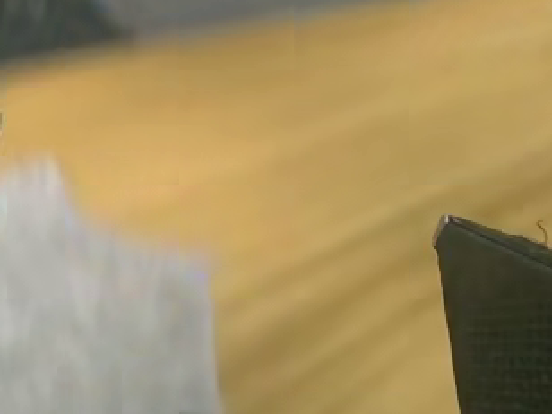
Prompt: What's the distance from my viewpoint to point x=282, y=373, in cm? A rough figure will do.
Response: 22 centimeters

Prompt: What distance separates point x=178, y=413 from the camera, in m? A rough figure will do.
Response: 0.20 meters

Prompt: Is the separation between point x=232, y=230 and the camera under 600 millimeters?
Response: yes

